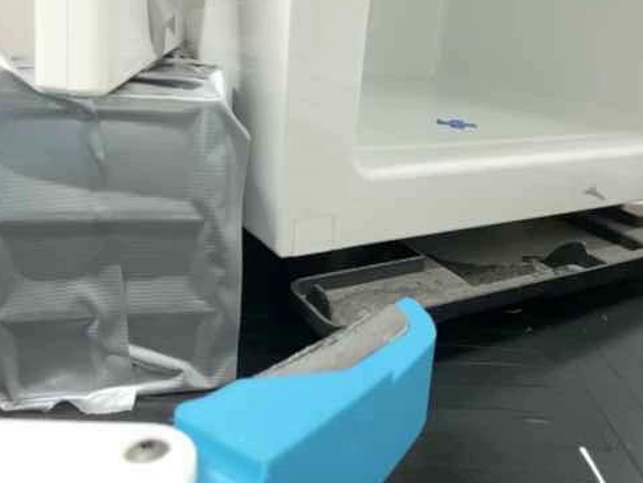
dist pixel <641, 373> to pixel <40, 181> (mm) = 245
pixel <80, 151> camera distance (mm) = 182
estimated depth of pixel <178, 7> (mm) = 266
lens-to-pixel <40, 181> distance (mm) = 184
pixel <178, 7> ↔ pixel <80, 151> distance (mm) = 116
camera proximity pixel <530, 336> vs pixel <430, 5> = pixel <530, 336>
